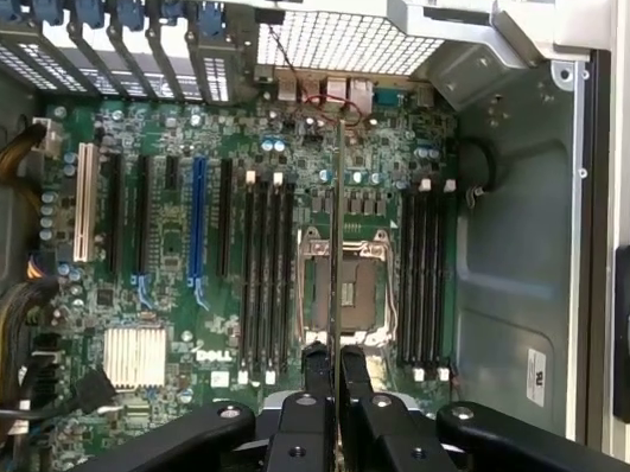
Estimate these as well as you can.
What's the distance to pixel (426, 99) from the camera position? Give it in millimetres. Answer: 359 mm
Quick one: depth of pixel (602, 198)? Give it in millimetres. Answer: 240 mm
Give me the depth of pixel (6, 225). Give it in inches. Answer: 12.0 in
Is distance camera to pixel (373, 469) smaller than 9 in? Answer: yes
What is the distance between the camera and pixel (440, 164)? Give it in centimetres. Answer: 38.6 cm
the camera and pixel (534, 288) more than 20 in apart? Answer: no
